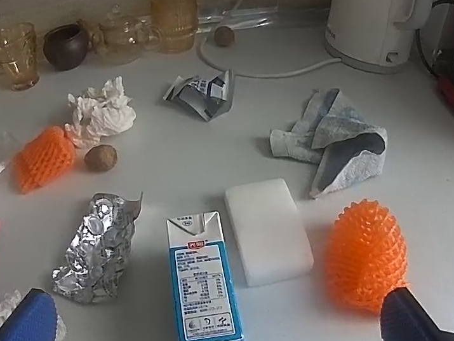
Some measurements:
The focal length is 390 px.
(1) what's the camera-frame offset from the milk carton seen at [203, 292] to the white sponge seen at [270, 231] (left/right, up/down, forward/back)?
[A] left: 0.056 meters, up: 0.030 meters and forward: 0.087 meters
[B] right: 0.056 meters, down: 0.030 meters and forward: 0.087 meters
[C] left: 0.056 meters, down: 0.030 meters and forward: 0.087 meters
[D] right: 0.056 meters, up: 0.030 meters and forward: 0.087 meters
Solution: D
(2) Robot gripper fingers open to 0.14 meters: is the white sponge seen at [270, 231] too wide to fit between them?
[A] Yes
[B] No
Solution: B
